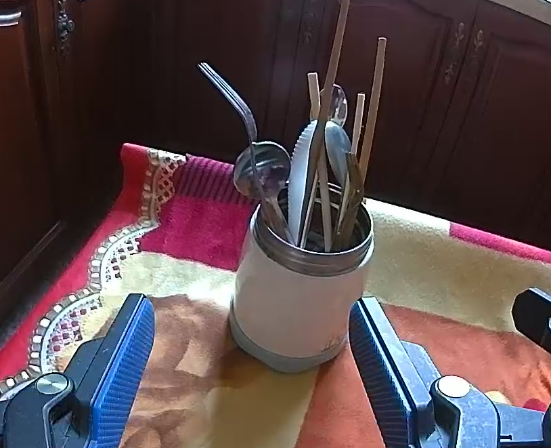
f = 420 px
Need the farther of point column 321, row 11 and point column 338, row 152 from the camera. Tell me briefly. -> Looks like point column 321, row 11.
